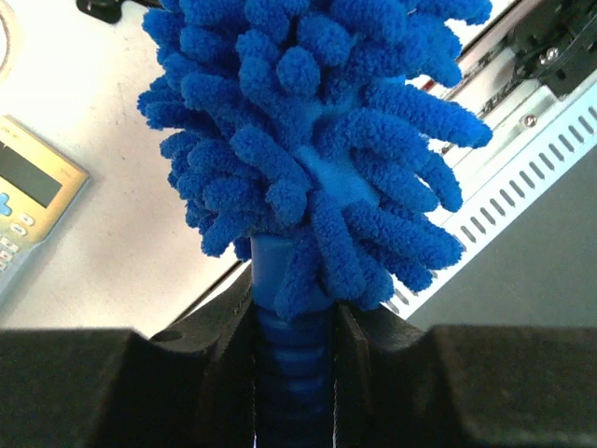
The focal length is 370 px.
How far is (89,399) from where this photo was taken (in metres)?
0.030

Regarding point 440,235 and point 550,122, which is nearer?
point 440,235

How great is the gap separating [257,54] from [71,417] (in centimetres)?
7.7

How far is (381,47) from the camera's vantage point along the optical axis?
82 mm

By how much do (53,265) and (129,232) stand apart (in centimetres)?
6.8

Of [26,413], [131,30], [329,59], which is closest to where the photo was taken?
[26,413]

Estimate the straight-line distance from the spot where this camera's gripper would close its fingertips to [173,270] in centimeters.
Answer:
18.4

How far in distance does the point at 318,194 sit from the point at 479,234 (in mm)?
258

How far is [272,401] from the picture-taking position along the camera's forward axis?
102mm

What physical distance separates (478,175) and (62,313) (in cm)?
36.4

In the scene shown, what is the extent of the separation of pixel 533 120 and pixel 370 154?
0.273 meters

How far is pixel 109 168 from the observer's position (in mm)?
294

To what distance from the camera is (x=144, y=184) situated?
0.296 meters

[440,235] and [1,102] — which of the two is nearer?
[440,235]

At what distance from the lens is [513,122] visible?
0.300m

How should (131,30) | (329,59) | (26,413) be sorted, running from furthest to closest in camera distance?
(131,30)
(329,59)
(26,413)

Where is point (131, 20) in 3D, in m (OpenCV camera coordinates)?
(-0.132, -0.161, 0.286)

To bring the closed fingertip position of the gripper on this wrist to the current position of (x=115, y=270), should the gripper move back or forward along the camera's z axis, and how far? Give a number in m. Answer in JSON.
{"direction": "forward", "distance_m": 0.151}

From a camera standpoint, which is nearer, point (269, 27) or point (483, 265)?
point (269, 27)

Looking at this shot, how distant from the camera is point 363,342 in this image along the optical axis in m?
0.068

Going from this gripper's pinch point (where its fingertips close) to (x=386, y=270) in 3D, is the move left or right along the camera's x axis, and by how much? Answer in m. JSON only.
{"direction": "right", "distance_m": 0.026}

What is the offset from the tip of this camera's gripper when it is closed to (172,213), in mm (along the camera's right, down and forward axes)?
(-101, -26, 149)

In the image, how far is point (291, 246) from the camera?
99mm

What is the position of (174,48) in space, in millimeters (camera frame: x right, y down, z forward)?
(-33, -47, 97)

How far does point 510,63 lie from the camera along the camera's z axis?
11.76 inches

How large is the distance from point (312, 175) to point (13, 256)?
0.294 m

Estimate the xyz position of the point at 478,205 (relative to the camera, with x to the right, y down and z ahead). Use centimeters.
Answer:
(15.0, -1.5, 30.3)
